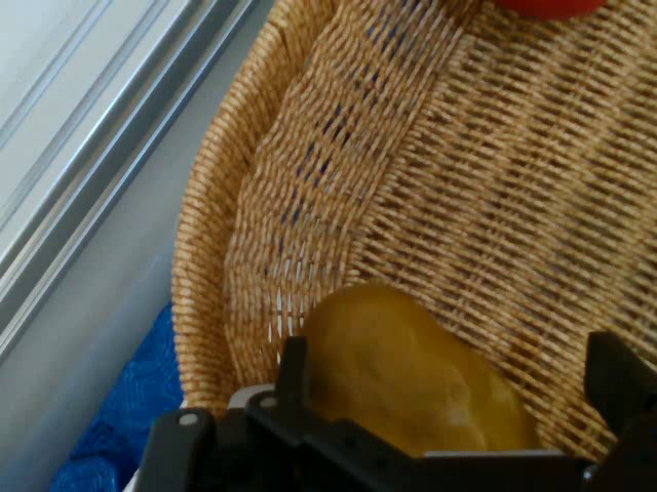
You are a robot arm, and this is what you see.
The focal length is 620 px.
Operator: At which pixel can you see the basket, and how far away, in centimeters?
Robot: (217, 268), 20.8 centimeters
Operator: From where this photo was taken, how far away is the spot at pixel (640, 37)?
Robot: 25.7 centimeters.
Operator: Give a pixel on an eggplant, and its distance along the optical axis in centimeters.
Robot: No eggplant in view, so I can't say.
